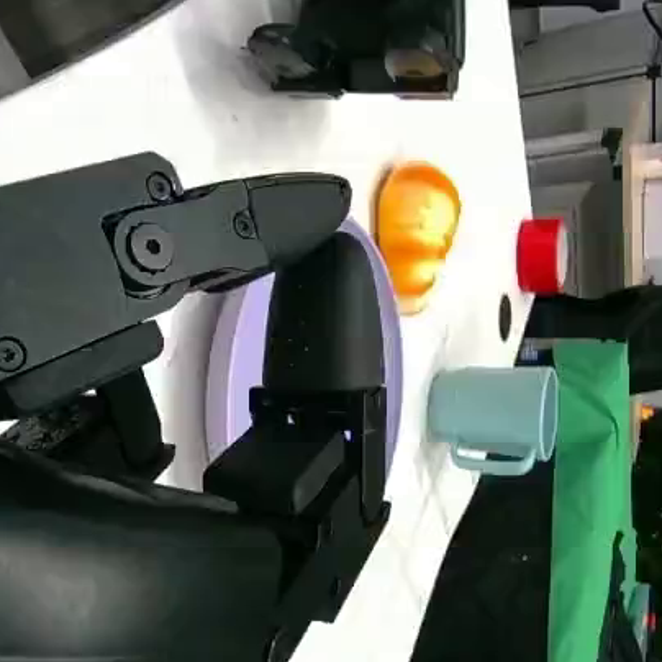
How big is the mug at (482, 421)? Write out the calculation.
Real size ≈ 11.0 cm
Edges: (426, 421), (557, 421)
Apparent size = 557 - 426 = 131 px
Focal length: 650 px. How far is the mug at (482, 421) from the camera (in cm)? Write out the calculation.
Distance = focal length · real size / apparent size = 650 · 11.0 / 131 = 54.6 cm
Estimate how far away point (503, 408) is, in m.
0.519
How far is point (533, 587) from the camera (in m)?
0.934
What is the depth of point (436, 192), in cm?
42.9
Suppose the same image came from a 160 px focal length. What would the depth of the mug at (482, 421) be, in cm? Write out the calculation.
Distance = focal length · real size / apparent size = 160 · 11.0 / 131 = 13.4 cm
